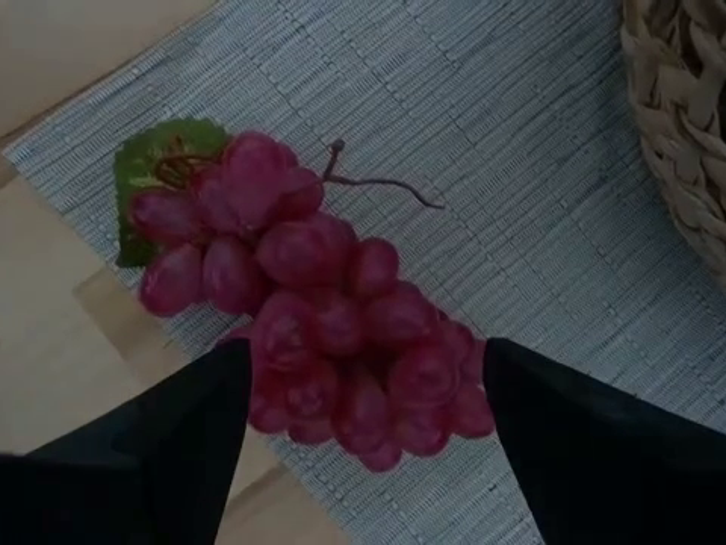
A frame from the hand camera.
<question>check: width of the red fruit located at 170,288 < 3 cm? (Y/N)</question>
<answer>Y</answer>
